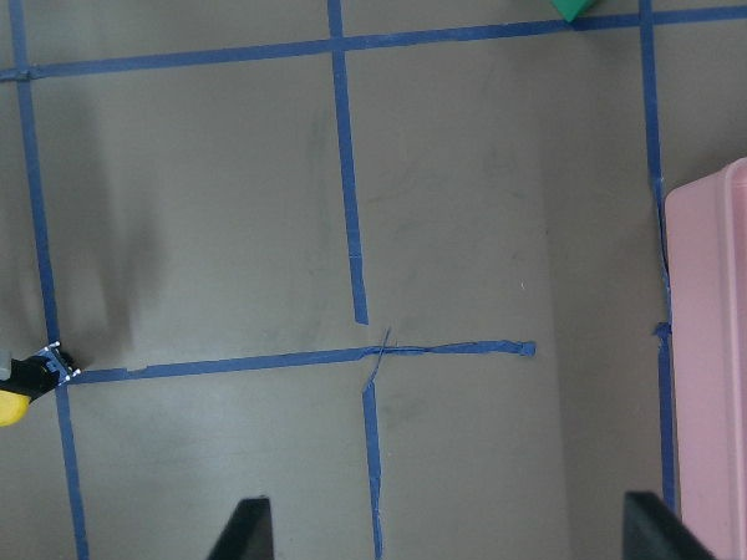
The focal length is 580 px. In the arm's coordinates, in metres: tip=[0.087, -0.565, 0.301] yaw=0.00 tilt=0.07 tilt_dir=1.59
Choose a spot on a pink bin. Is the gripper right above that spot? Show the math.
Pink bin: pixel (720, 444)
Where the gripper would land: (418, 362)
Error right in the picture ≈ 0.201 m
Error up in the picture ≈ -0.051 m
Picture right, in the arm's axes = (cos(yaw), sin(yaw)) = (cos(0.00), sin(0.00)) = (1.000, 0.000)
Picture up, in the arm's axes = (-sin(yaw), cos(yaw)) = (0.000, 1.000)
Move = error right · picture right + error up · picture up = 0.201 · (1.000, 0.000) + (-0.051) · (0.000, 1.000) = (0.201, -0.051) m
Goal = tip + move = (0.087, -0.565) + (0.201, -0.051) = (0.288, -0.616) m
Length of the move = √(0.201² + (-0.051)²) = 0.207 m
Lined up (within 0.02 m)? 0.207 ≥ 0.02, so no
